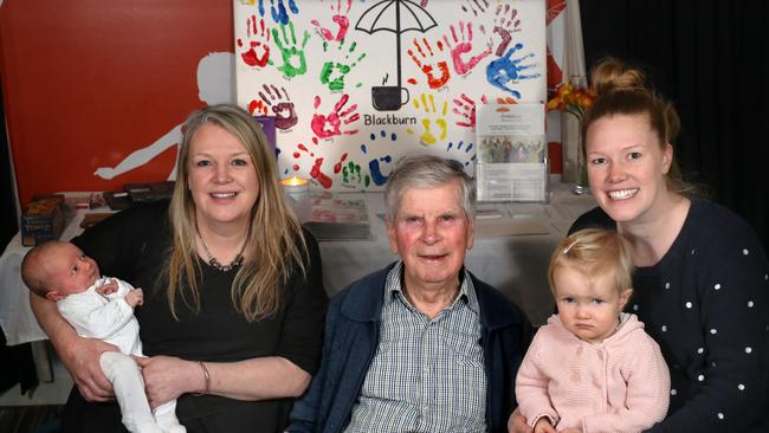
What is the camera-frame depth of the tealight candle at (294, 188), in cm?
305.1
